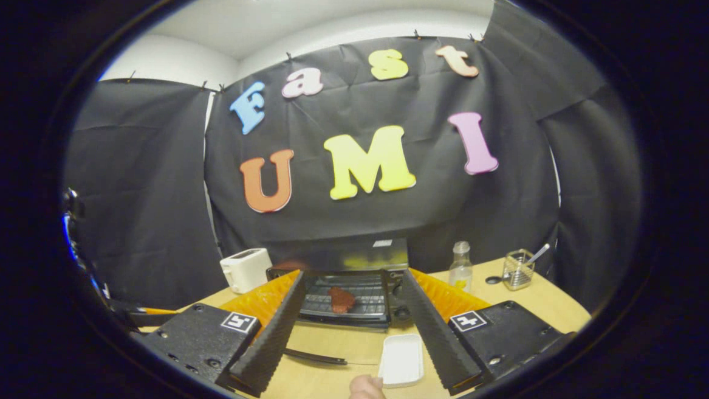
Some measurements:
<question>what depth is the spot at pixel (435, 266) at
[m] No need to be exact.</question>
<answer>The spot at pixel (435, 266) sits about 0.70 m away.</answer>
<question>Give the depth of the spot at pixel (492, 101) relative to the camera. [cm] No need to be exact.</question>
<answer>Maybe 62 cm.</answer>
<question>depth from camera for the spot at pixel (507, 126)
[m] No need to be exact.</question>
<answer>Approximately 0.62 m.</answer>
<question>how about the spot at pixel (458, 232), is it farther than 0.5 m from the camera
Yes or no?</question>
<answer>yes</answer>
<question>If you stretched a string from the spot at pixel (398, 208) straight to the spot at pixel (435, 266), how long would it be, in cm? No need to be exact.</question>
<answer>32 cm or so.</answer>
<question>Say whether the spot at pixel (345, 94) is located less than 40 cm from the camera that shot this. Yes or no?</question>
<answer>no</answer>
